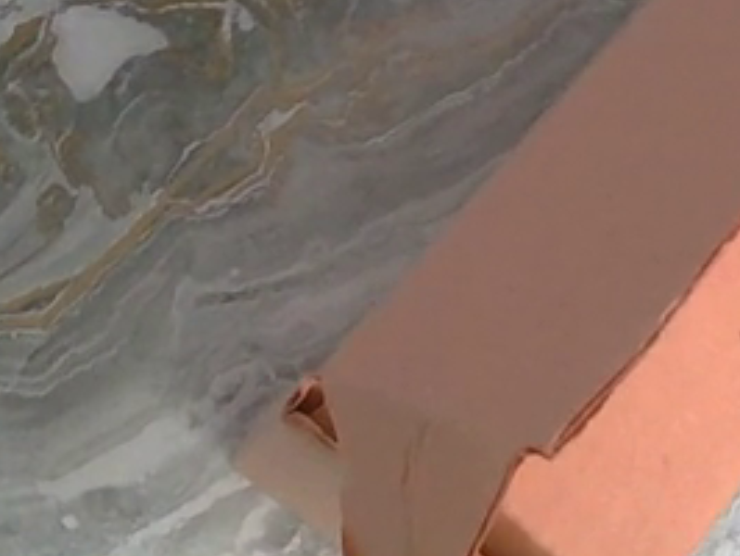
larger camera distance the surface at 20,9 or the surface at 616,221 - The surface at 20,9.
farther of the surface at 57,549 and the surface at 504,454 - The surface at 57,549.
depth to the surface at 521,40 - 9 inches.
